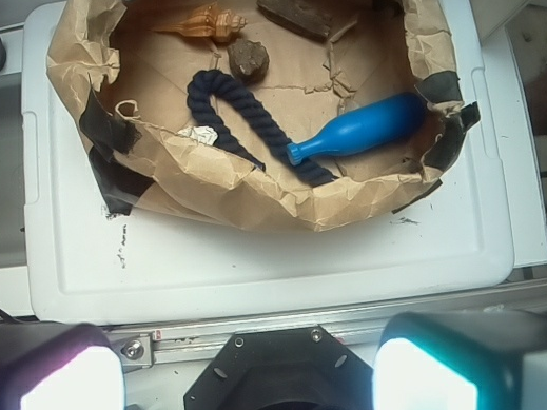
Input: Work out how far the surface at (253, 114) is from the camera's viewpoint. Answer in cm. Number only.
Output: 29.4
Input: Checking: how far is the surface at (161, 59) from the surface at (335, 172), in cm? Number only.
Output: 18.1
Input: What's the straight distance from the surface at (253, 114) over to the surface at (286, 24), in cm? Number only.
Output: 9.2
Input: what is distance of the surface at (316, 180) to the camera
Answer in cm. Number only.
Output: 29.1
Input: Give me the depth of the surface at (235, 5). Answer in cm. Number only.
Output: 31.3
